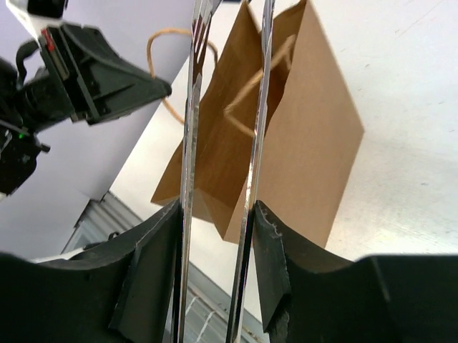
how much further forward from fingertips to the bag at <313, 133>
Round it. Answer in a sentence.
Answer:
In the gripper's forward direction, the gap from the tips to the bag at <313, 133> measures 17 centimetres.
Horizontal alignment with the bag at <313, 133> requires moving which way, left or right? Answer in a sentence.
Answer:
Relative to the gripper, the bag at <313, 133> is on the right.
